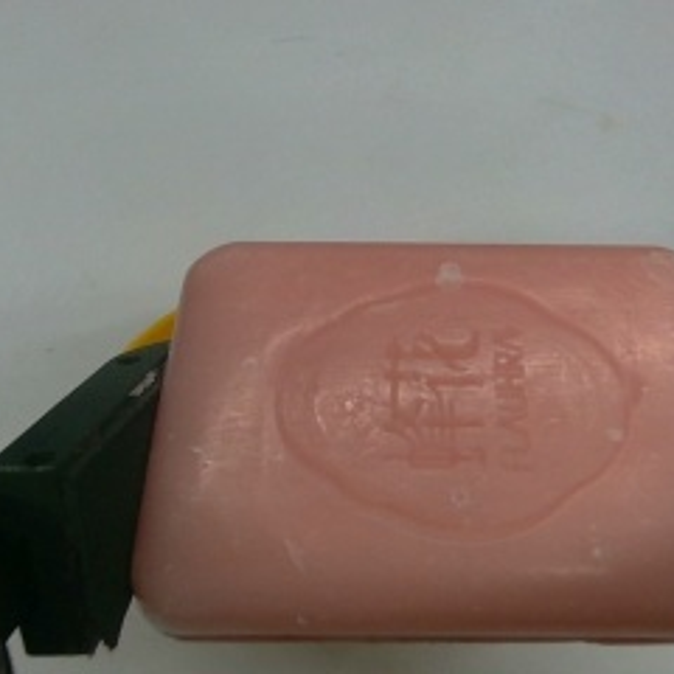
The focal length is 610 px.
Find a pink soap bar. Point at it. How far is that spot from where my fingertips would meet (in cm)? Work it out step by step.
Where the fingertips would meet: pixel (437, 372), depth ~ 11.2 cm
Pink soap bar: pixel (453, 456), depth ~ 7.3 cm
Forward = object depth - fingertip depth = 7.3 - 11.2 = -3.9 cm
Right of the fingertips ~ -0.2 cm
Down from the fingertips ~ 0.8 cm
Straight-line distance = sqrt(forward**2 + right**2 + down**2) = sqrt((-3.9)**2 + (-0.2)**2 + 0.8**2) = 4.0 cm
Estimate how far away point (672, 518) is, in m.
0.070
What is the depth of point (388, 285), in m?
0.082
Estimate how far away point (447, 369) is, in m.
0.077
